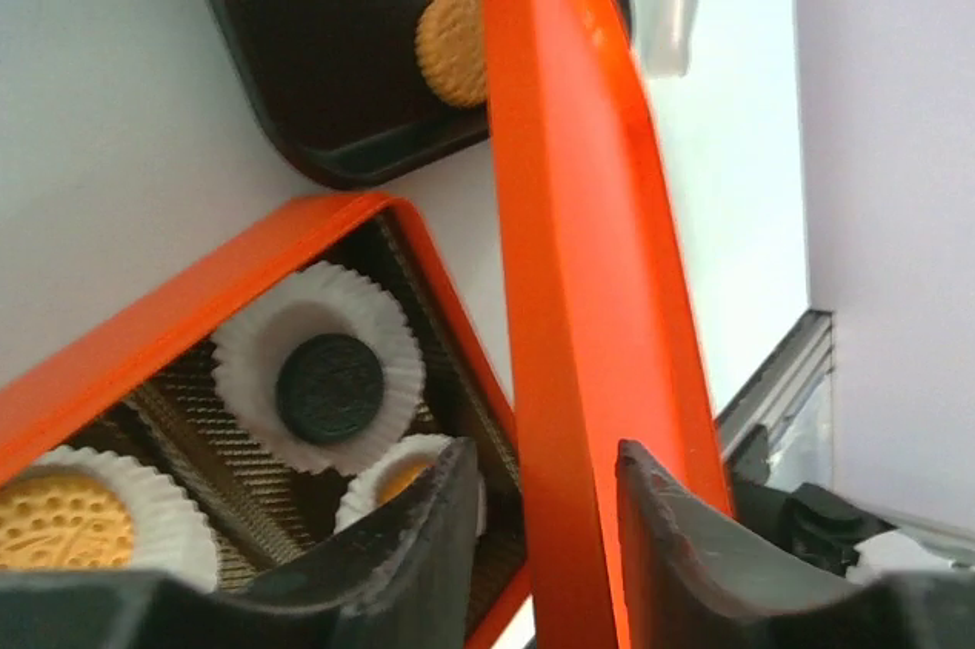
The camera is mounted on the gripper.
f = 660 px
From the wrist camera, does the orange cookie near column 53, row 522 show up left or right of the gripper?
left
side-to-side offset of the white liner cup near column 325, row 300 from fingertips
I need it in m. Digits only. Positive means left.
+0.087
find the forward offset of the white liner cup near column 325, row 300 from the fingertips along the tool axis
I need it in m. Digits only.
0.105
